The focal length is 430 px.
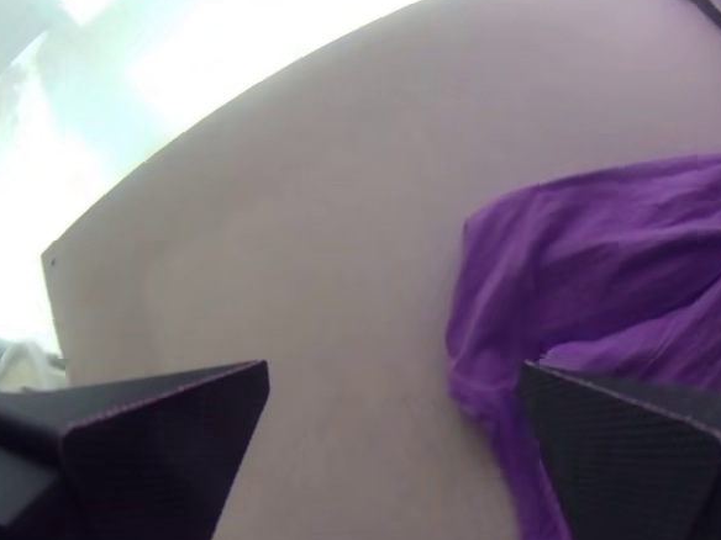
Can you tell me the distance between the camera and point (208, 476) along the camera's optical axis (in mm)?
78

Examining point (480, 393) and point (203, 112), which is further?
point (203, 112)

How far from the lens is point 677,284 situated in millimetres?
265

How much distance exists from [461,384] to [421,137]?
21.6cm

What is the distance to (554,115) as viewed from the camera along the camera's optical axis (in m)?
0.35

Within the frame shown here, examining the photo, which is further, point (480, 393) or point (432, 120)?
point (432, 120)

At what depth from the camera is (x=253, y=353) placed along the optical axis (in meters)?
0.34

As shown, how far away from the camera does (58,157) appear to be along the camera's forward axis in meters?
0.45

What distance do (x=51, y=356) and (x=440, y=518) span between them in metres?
0.41

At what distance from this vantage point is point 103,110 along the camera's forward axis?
0.44 m

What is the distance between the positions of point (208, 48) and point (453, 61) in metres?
0.30

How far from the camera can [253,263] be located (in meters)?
0.36

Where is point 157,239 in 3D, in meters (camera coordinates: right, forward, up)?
(-0.200, 0.385, 0.029)

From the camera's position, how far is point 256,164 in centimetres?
38.7

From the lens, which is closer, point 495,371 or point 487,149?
point 495,371

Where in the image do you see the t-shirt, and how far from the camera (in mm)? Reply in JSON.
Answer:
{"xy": [620, 270], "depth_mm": 271}

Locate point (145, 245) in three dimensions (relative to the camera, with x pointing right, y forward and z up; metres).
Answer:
(-0.215, 0.386, 0.023)

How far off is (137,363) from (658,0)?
0.74 meters
